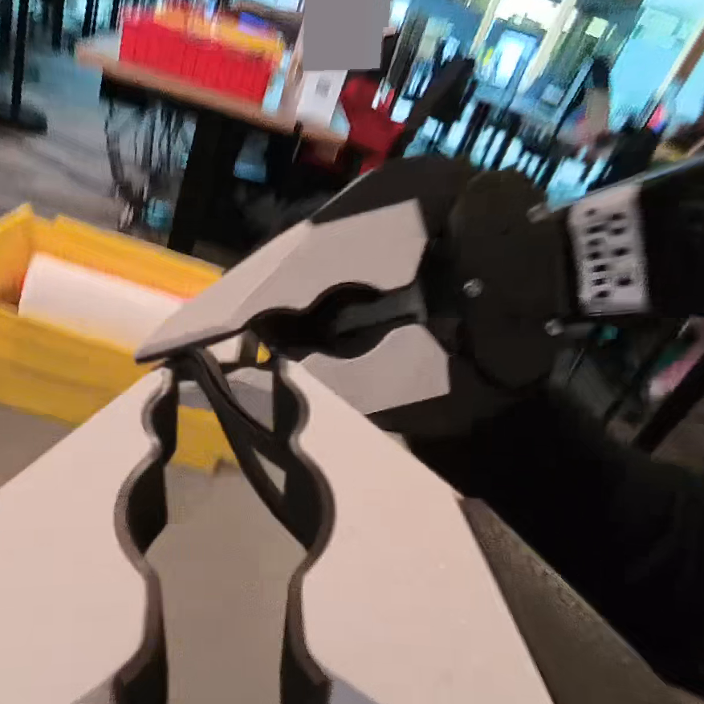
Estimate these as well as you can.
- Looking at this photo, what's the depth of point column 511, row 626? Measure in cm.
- That's 7.6 centimeters.
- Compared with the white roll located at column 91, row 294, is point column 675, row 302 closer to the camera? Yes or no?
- yes
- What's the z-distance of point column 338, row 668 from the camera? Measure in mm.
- Close to 67 millimeters.
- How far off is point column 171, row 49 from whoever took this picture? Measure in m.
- 1.739 meters, roughly.
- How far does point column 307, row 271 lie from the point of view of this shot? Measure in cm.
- 19.4 centimeters or so.
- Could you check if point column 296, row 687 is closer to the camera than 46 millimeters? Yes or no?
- no
